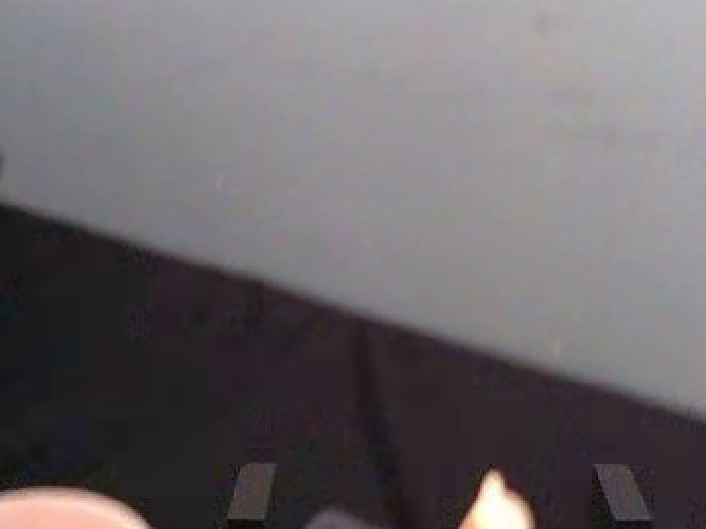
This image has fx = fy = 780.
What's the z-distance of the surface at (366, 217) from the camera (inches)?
About 21.7 in.
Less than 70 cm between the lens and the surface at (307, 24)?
yes
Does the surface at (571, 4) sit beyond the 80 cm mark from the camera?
no
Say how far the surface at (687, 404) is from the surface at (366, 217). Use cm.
About 24.4 cm.
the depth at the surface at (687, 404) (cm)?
The surface at (687, 404) sits about 45.9 cm away.
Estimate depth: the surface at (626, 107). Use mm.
Somewhere near 407 mm.
